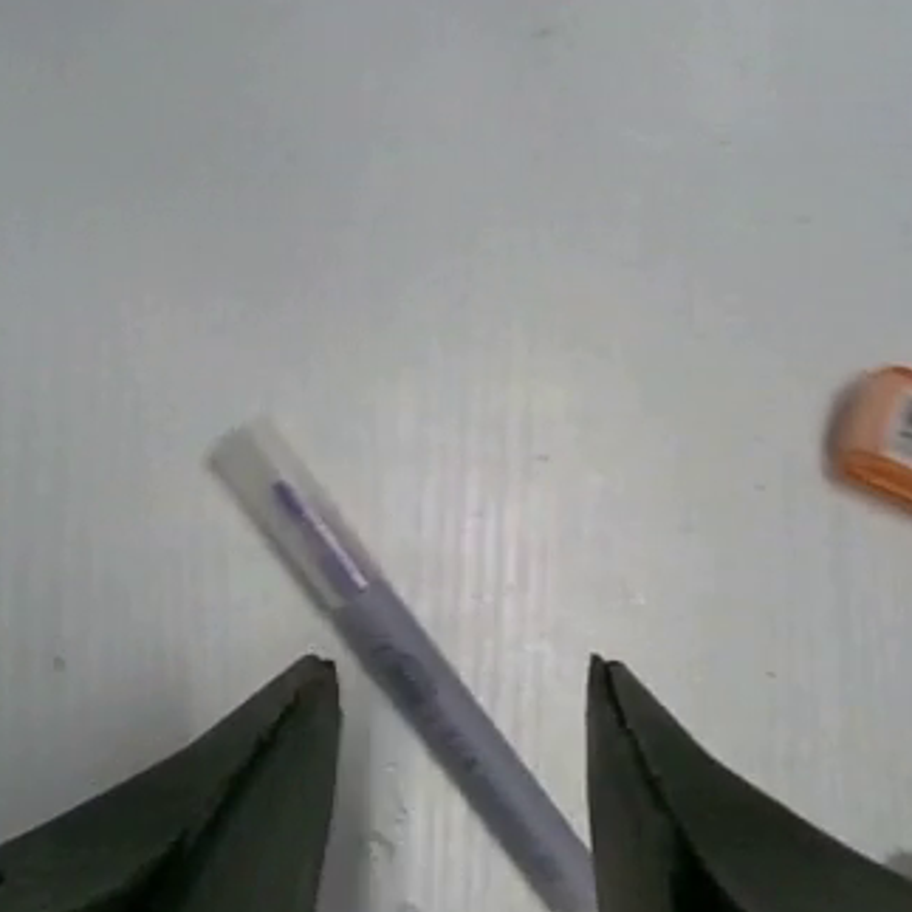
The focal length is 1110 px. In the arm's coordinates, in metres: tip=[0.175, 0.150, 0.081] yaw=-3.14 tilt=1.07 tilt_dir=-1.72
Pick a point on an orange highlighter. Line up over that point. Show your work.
Orange highlighter: pixel (910, 441)
Where the gripper would land: (377, 704)
Gap right in the picture: about 0.111 m
Gap up in the picture: about 0.058 m
Picture right, in the arm's axes = (cos(yaw), sin(yaw)) = (cos(-3.14), sin(-3.14)) = (-1.000, -0.002)
Picture up, in the arm's axes = (-sin(yaw), cos(yaw)) = (0.002, -1.000)
Move = gap right * picture right + gap up * picture up = 0.111 * (-1.000, -0.002) + 0.058 * (0.002, -1.000) = (-0.111, -0.058) m
Goal = tip + move = (0.175, 0.150) + (-0.111, -0.058) = (0.064, 0.092) m
Distance to move = sqrt((-0.111)^2 + (-0.058)^2) = 0.125 m
Already lined up (within 0.02 m)? 0.125 >= 0.02, so no
